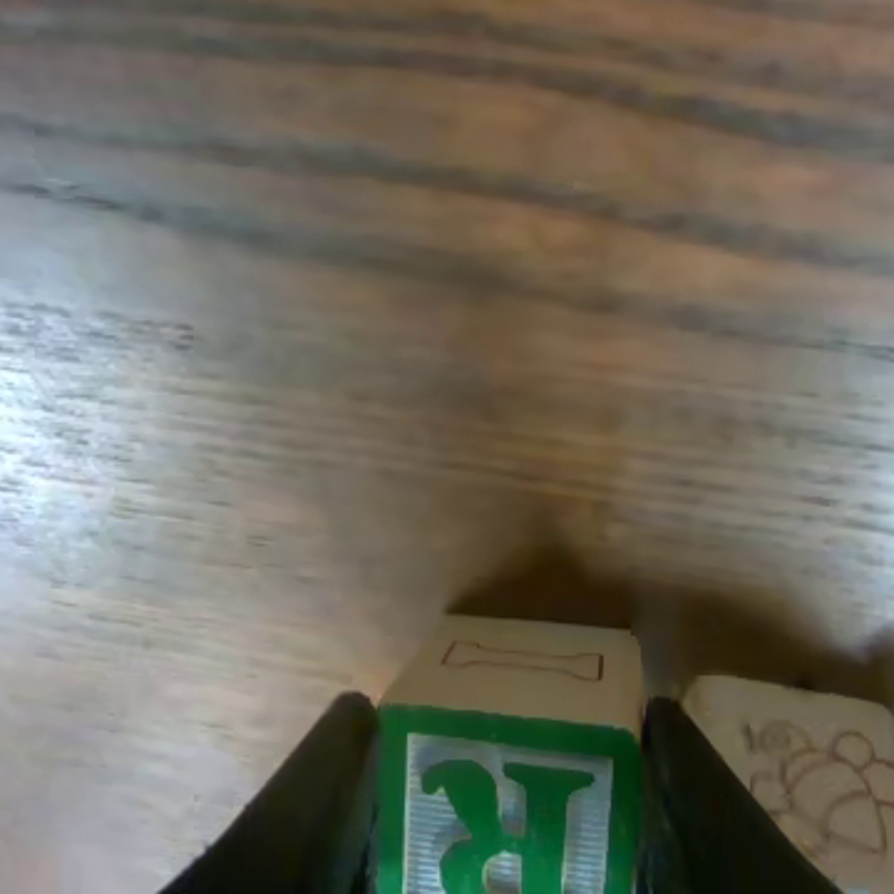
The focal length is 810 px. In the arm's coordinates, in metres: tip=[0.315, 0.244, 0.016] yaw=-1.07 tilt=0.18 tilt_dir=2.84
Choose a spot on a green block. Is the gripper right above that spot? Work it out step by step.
Green block: at (510, 815)
Spot straight below the gripper: (502, 739)
Offset right in the picture ≈ 0.003 m
Offset up in the picture ≈ 0.003 m
Picture right, in the arm's axes = (cos(yaw), sin(yaw)) = (cos(-1.07), sin(-1.07)) = (0.480, -0.877)
Picture up, in the arm's axes = (-sin(yaw), cos(yaw)) = (0.877, 0.480)
Move = offset right × picture right + offset up × picture up = 0.003 × (0.480, -0.877) + 0.003 × (0.877, 0.480) = (0.004, -0.001) m
Target = tip + move = (0.315, 0.244) + (0.004, -0.001) = (0.319, 0.243) m
Distance to move = √(0.004² + (-0.001)²) = 0.004 m
Lined up (within 0.02 m)? 0.004 < 0.02, so yes
